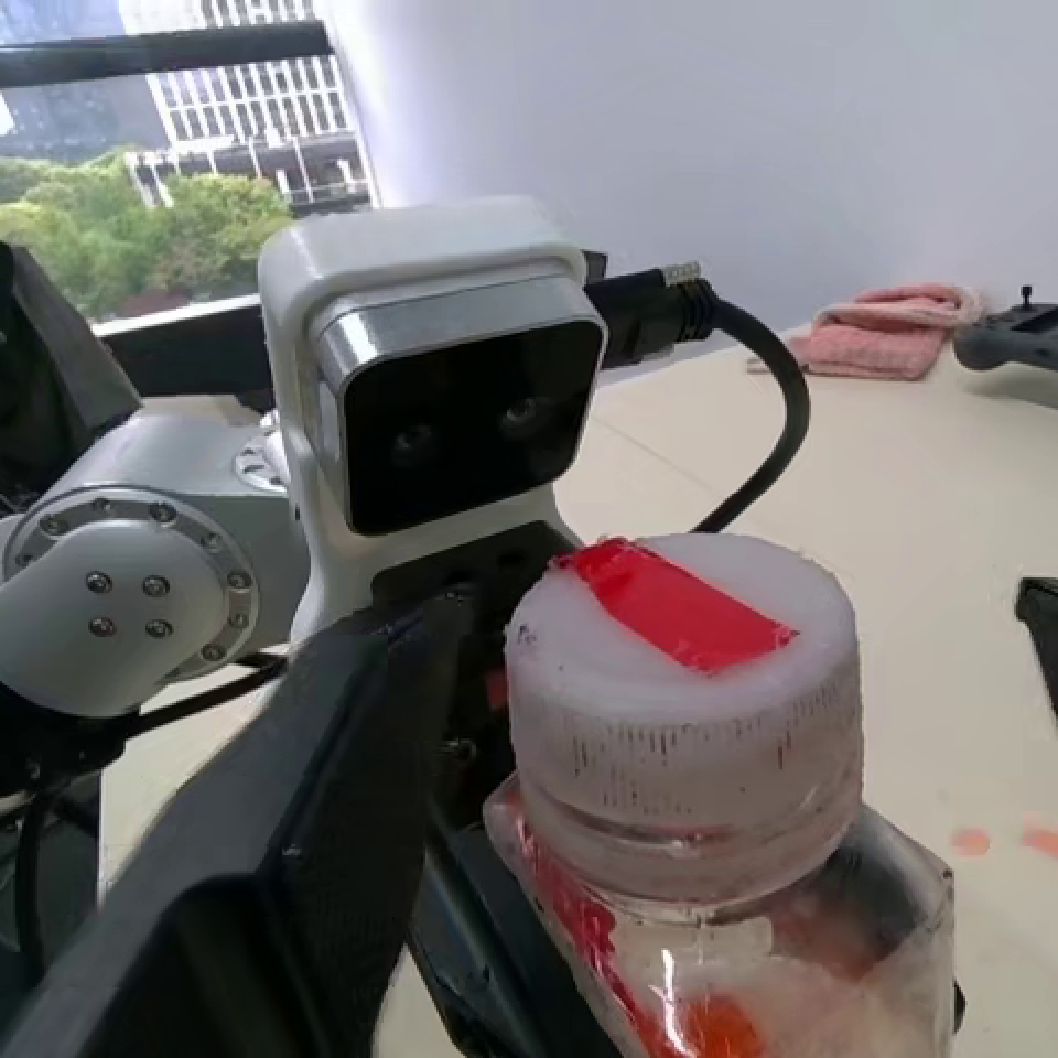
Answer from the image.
Input: Hey, how wide's the cap in inches? Format: JSON
Output: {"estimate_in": 1.6}
Input: What depth does the camera see the cap at in inches? Format: JSON
Output: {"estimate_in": 3.7}
